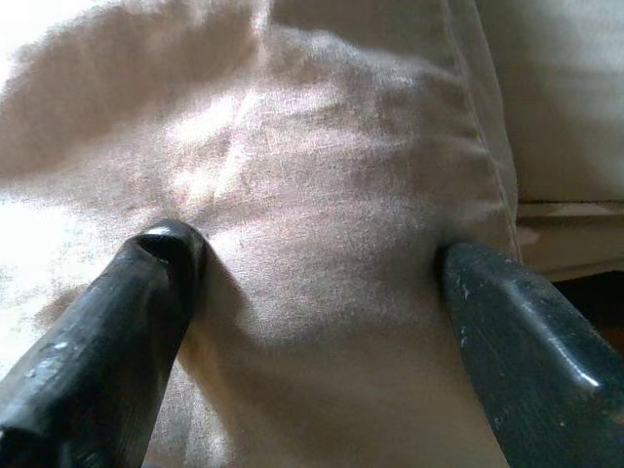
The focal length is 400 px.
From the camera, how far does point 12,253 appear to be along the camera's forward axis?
0.100 m

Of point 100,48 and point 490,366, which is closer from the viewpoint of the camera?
point 490,366

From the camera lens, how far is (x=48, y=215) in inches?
3.93

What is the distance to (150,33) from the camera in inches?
3.65

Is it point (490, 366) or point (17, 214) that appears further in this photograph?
point (17, 214)

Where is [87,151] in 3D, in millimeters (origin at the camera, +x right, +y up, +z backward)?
(-57, 21, -99)

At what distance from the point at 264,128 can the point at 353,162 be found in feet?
0.074

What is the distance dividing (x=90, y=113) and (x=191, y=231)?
0.040 meters

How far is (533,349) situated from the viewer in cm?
6.1

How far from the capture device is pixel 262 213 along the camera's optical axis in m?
0.093

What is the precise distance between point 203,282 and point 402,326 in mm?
48

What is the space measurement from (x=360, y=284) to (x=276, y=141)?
0.039 metres

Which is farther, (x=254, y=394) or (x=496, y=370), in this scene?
(x=254, y=394)

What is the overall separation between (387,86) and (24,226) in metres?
0.100

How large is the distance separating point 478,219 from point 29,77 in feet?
0.381

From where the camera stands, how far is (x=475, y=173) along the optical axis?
10.3 centimetres

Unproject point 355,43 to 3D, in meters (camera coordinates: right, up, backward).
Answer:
(0.011, 0.046, -0.094)

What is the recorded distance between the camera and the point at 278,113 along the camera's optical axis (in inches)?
3.63

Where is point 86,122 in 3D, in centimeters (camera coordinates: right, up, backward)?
(-5.7, 2.8, -9.7)

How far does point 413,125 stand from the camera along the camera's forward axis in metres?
0.096

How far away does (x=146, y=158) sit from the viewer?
98 millimetres
